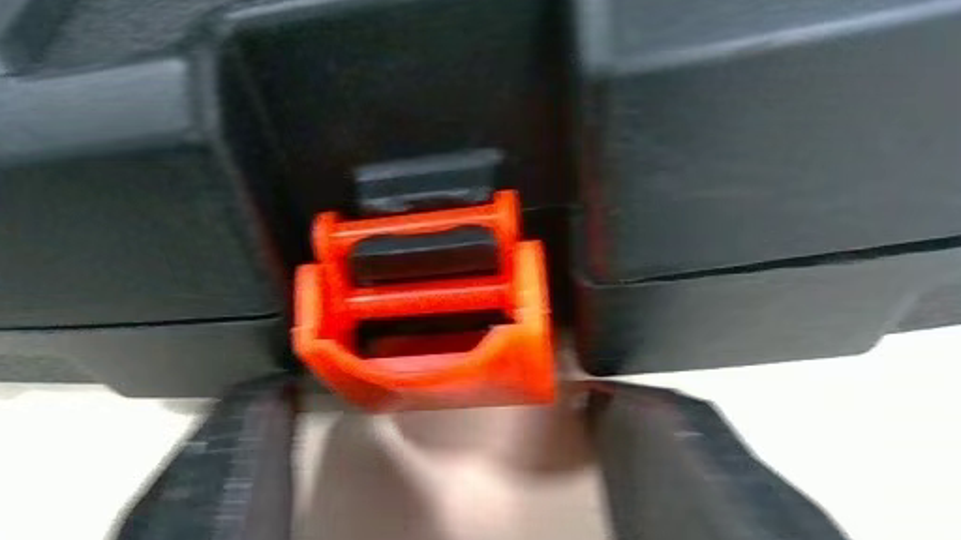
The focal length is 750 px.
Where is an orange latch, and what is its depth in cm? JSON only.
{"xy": [430, 351], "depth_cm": 9.6}
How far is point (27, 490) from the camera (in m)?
0.123
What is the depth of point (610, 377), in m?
0.106
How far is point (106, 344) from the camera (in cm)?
9.4
